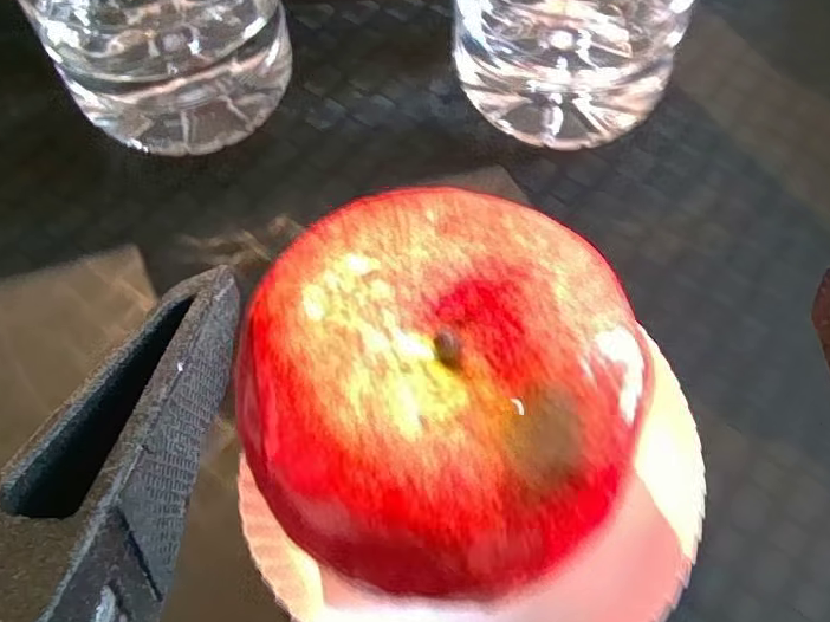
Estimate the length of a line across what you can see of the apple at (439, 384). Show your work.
Physical size: about 6.8 cm
Endpoints: (389, 592), (486, 195)
Size in pixels = sqrt((486 - 389)^2 + (592 - 195)^2) = 409 px
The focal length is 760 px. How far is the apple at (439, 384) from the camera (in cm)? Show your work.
Depth = focal length * physical size / size in pixels = 760 * 6.8 / 409 = 12.6 cm
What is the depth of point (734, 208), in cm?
22.1
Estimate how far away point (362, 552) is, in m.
0.120
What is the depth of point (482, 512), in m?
0.116
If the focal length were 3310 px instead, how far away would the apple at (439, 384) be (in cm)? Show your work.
Depth = focal length * physical size / size in pixels = 3310 * 6.8 / 409 = 55.0 cm
